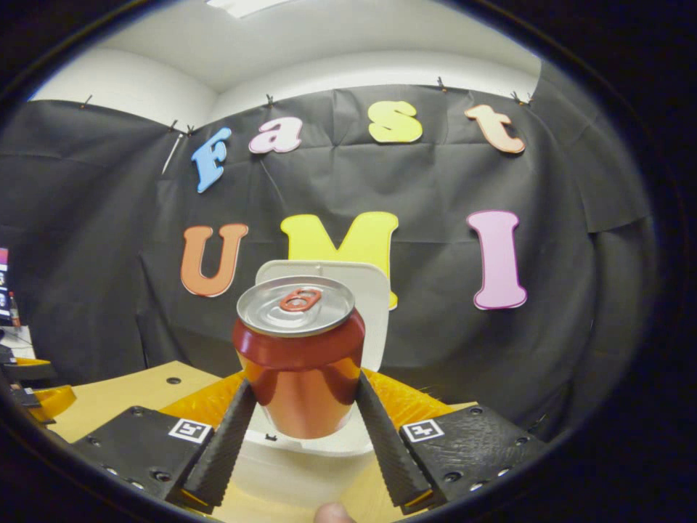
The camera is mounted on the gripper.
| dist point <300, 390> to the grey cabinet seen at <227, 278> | Grey cabinet not visible |
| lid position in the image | <375, 305> |
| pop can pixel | <298, 356> |
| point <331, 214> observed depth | 65.8 centimeters |
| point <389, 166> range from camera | 66.2 centimeters |
